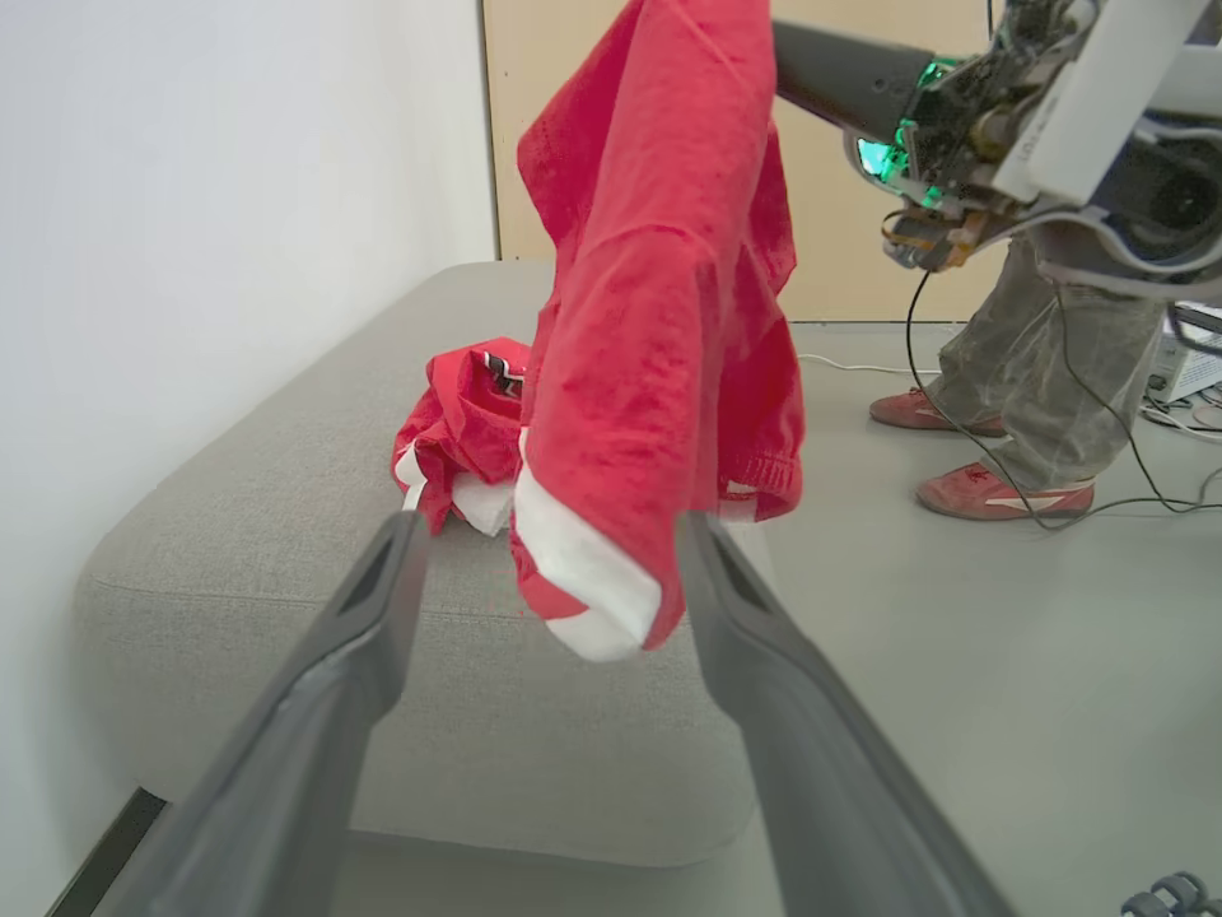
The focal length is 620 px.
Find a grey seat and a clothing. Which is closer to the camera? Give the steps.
Grey seat: pixel (560, 755), depth ≈ 40.1 cm
Clothing: pixel (1041, 456), depth ≈ 89.4 cm
Depths: 40.1 < 89.4
Closer: grey seat
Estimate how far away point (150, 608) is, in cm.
43.0
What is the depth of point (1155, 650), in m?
0.714
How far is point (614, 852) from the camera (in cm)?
43.5
